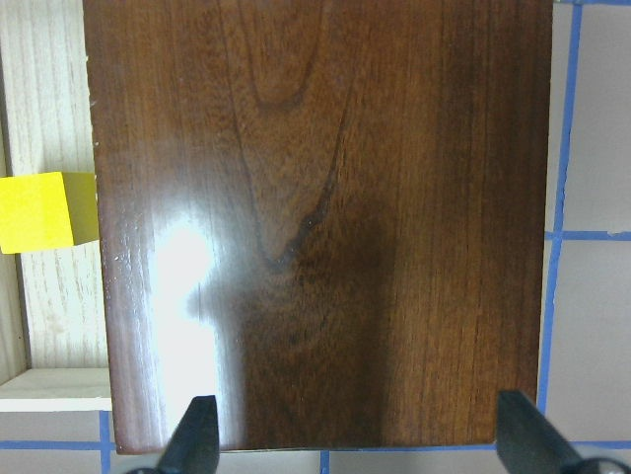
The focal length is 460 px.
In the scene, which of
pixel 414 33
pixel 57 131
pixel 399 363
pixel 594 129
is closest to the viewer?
pixel 414 33

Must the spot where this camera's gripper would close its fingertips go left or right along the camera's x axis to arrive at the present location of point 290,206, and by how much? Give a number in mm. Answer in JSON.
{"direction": "left", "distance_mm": 29}

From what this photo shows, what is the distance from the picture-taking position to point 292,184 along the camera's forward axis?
266mm

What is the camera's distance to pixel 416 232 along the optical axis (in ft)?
0.890

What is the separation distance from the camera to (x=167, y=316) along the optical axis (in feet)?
0.893

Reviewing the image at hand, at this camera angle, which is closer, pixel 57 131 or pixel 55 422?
pixel 57 131

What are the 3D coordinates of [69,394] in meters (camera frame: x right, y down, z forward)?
(-0.179, 0.113, 0.325)

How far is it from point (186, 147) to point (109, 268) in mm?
84

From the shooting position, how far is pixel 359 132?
264mm

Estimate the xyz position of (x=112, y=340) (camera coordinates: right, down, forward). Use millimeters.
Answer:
(-123, 62, 272)

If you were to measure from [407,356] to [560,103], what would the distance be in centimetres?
34.4

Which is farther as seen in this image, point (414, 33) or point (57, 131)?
point (57, 131)

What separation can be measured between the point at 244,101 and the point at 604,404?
51.6cm

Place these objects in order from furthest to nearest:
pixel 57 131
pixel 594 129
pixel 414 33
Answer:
pixel 594 129, pixel 57 131, pixel 414 33

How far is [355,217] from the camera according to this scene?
27.0cm

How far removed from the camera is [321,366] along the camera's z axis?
28.0 cm

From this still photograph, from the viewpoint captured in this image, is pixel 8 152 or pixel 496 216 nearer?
pixel 496 216

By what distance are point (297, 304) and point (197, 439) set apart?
0.153m

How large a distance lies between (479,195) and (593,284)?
31.1cm

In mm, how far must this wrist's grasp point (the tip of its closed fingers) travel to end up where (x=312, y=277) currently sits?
119

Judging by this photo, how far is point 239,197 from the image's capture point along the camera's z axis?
0.873 feet

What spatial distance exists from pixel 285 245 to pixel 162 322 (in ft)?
0.285

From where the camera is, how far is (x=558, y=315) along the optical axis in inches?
19.55

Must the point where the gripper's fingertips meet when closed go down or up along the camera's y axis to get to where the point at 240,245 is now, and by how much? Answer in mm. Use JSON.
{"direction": "up", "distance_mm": 53}

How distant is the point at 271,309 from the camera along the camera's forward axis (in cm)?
27.5

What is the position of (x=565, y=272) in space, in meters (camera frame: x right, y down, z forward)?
(0.265, 0.039, 0.491)

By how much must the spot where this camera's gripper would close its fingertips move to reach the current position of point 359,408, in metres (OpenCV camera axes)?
(0.013, 0.048, 0.123)
